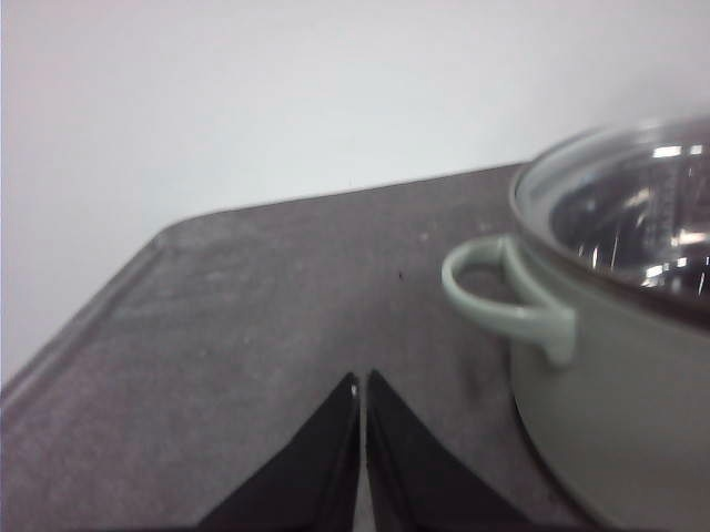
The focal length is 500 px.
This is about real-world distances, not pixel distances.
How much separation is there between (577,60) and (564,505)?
600 mm

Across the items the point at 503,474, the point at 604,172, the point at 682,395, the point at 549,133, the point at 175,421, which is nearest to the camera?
the point at 682,395

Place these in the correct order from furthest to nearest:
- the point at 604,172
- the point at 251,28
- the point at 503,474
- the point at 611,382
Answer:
the point at 251,28 → the point at 604,172 → the point at 503,474 → the point at 611,382

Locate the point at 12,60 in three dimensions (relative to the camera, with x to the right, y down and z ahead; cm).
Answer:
(-47.9, -27.6, 67.5)

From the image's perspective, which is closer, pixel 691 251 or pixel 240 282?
pixel 691 251

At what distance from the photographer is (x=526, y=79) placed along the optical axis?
0.682m

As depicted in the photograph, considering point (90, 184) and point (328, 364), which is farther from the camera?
point (90, 184)

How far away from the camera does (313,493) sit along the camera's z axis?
0.250 feet

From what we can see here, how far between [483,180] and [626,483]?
0.554m

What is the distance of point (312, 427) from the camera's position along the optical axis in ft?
0.322

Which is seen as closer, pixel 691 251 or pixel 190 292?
pixel 691 251

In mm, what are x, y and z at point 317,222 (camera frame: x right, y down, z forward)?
(-69, -58, 678)

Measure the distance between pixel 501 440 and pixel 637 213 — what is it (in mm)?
162

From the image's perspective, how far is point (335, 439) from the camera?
9.3 cm

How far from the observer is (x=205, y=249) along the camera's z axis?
66.5 cm

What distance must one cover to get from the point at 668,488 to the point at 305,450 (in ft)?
0.480

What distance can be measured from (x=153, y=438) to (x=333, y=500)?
319 millimetres

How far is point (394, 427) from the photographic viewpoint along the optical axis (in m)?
0.097

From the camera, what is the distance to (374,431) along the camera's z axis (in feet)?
0.328

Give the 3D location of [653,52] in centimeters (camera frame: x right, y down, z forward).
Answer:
(37.4, -28.0, 66.5)

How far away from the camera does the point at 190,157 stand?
0.734 meters

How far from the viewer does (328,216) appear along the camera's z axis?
2.273 ft

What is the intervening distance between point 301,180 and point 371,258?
0.846 ft
